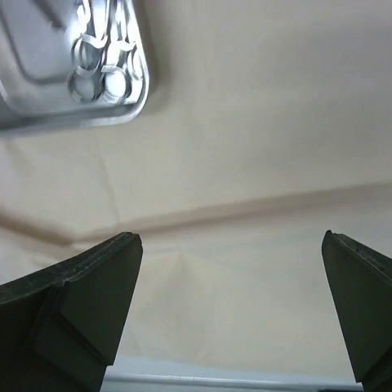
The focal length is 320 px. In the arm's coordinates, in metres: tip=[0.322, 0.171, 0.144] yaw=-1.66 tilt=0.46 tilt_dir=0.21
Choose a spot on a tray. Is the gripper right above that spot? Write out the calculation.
Tray: at (64, 67)
Going straight down, the gripper lands at: (250, 151)
Offset right in the picture ≈ -0.152 m
Offset up in the picture ≈ 0.064 m
Picture right, in the arm's axes = (cos(yaw), sin(yaw)) = (cos(-1.66), sin(-1.66)) = (-0.089, -0.996)
Picture up, in the arm's axes = (-sin(yaw), cos(yaw)) = (0.996, -0.089)
Move = offset right * picture right + offset up * picture up = -0.152 * (-0.089, -0.996) + 0.064 * (0.996, -0.089) = (0.077, 0.146) m
Goal = tip + move = (0.322, 0.171) + (0.077, 0.146) = (0.399, 0.317) m
Length of the move = sqrt(0.077^2 + 0.146^2) = 0.165 m
Lined up (within 0.02 m)? 0.165 >= 0.02, so no
